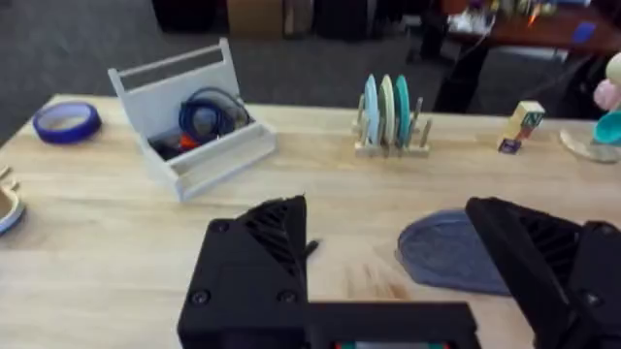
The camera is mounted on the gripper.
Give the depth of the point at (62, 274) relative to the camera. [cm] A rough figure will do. 42 cm
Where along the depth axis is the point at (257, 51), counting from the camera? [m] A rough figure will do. 2.91 m
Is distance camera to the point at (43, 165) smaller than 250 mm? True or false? false
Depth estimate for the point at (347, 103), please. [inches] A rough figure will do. 94 in
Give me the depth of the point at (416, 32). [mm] 3366 mm
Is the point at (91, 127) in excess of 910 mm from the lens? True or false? false
